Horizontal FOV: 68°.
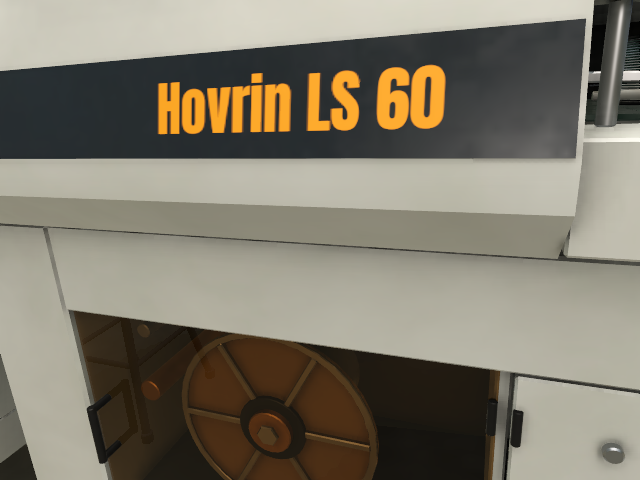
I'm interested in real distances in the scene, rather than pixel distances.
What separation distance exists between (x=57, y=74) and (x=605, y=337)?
2.256 ft

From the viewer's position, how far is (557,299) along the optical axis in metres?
0.514

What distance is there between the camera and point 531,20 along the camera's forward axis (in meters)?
0.385

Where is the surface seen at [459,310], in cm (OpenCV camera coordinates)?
(16.4, 8.3, 55.7)

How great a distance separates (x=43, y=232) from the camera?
756 mm

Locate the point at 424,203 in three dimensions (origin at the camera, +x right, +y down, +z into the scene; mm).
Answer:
(96, -34, 436)

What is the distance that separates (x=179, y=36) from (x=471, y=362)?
0.497m

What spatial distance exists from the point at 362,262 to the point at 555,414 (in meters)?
0.287

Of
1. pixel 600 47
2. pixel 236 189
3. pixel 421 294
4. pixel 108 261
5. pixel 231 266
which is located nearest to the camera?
pixel 236 189

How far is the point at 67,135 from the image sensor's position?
55.8cm

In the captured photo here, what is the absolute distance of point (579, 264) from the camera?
0.496 m

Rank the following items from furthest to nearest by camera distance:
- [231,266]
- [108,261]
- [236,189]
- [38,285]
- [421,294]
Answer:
[38,285]
[108,261]
[231,266]
[421,294]
[236,189]

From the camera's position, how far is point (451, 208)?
16.88 inches

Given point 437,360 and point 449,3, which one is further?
point 437,360

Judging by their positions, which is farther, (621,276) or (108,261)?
(108,261)

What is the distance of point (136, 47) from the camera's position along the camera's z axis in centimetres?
51.9

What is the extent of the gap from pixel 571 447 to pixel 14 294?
0.887m

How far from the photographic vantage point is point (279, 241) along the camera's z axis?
2.011 feet

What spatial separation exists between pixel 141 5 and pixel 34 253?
0.470 meters

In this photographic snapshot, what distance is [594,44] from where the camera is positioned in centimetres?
106.0

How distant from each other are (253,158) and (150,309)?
0.368m

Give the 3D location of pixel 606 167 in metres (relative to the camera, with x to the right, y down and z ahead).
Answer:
(0.247, -0.063, 0.408)

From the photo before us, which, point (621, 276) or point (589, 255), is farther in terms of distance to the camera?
point (621, 276)
